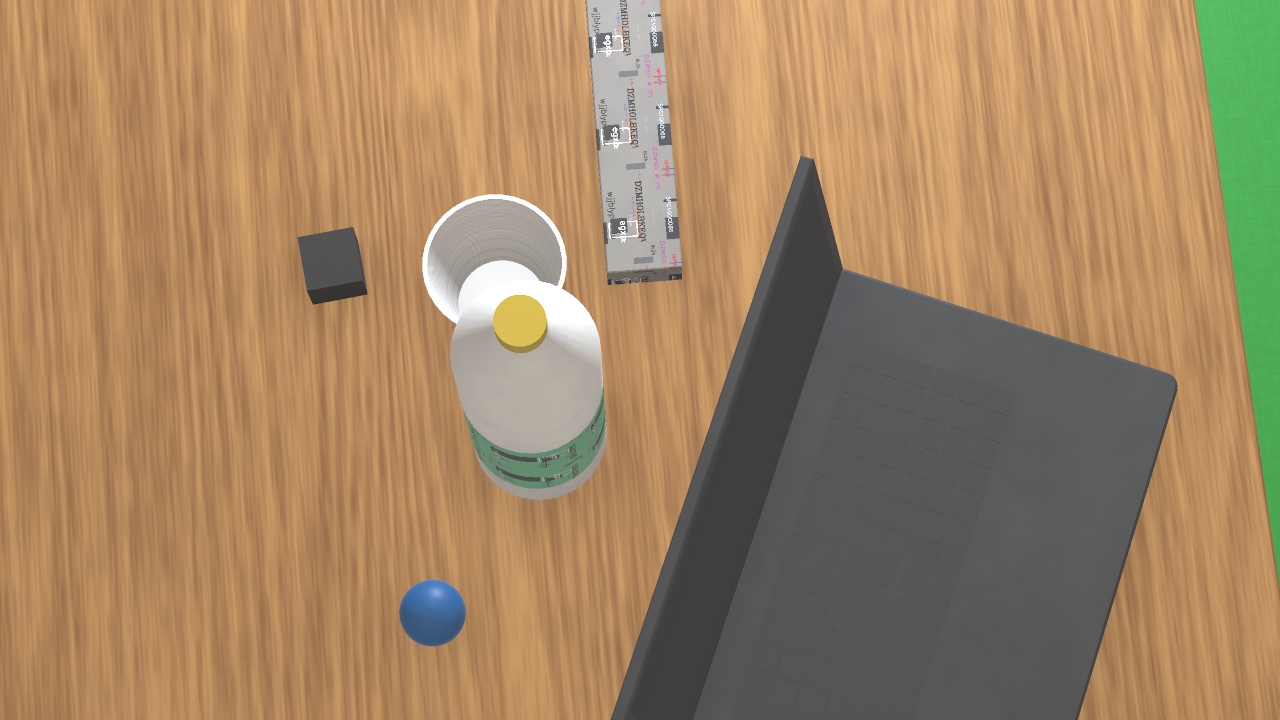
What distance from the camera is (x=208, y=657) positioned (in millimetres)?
1941

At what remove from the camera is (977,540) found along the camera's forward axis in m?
1.945

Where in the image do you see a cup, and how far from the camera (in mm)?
(489, 250), 1979 mm

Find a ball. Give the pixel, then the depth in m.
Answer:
[432, 613], 1.904 m

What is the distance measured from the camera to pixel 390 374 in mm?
1983

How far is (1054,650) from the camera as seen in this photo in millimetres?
1928

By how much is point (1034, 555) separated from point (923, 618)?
0.274 ft

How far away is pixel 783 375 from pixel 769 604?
156 mm

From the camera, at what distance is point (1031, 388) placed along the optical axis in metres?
1.968

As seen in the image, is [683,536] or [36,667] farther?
[36,667]

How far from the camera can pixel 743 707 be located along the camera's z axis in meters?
1.920

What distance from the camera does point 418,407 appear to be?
1.978m

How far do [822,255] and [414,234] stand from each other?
28.7cm

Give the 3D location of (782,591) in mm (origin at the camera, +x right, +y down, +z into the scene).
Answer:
(92, 149, 1937)

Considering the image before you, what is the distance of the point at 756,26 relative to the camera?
80.23 inches

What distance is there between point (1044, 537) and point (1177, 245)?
222 mm

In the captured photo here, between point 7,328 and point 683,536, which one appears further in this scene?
point 7,328

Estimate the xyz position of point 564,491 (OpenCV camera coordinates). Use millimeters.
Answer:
(-49, 86, 1953)
